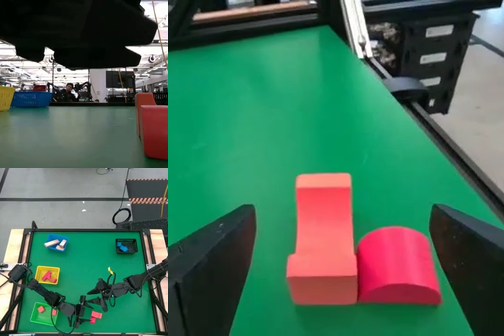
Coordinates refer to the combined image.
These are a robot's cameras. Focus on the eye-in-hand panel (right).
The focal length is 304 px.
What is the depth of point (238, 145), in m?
0.241
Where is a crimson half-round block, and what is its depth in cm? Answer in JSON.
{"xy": [397, 268], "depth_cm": 13.3}
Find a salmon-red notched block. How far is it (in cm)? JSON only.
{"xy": [323, 238], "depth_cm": 14.4}
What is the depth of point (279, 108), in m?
0.278
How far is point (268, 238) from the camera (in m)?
0.174
